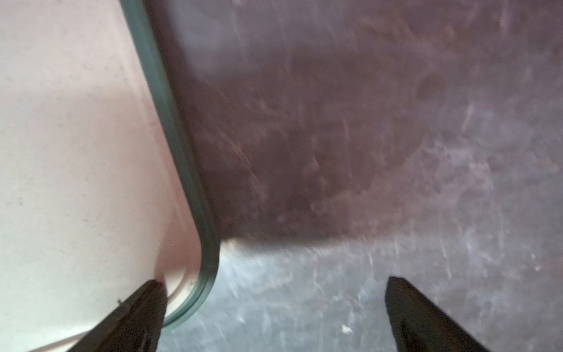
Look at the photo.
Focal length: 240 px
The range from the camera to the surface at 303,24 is 9cm.
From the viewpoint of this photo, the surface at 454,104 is 11cm away.
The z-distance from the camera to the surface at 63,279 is 9cm.
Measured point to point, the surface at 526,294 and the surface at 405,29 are 18cm apart.
